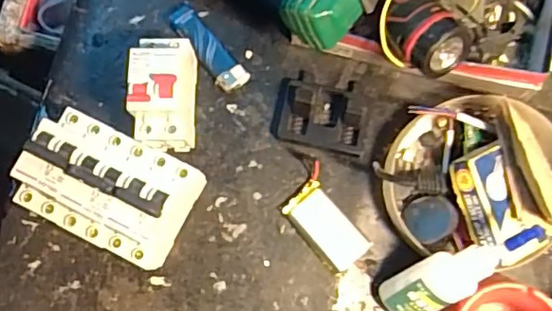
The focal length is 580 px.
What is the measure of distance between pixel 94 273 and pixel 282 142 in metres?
0.175

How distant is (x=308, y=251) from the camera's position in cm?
44.6

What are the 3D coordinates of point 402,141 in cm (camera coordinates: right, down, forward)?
(9.9, -1.1, 45.3)

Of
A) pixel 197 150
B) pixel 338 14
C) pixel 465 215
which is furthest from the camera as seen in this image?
pixel 197 150

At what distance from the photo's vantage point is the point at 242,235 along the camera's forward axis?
448 millimetres

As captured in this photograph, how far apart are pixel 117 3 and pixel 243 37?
0.361 feet

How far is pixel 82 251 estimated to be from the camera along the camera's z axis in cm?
44.9

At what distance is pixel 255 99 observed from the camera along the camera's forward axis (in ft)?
1.537

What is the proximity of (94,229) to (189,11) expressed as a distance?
190 millimetres

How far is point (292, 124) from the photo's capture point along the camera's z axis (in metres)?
0.456

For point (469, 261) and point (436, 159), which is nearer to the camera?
point (469, 261)

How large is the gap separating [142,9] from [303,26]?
17.5 centimetres

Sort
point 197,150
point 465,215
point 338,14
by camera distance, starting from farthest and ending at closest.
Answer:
point 197,150, point 465,215, point 338,14

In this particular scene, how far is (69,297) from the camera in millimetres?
443

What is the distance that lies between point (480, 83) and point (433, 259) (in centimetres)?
15.2

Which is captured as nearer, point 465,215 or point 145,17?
point 465,215

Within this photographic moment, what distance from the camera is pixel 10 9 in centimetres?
56.2

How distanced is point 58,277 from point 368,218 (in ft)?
0.790

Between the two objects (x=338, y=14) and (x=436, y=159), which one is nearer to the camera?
(x=338, y=14)

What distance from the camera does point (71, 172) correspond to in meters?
0.388

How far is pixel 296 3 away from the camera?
0.366m

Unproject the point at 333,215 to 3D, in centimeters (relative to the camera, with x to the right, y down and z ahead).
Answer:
(4.4, 4.6, 44.5)

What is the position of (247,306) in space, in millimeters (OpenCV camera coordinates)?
(-22, 114, 439)
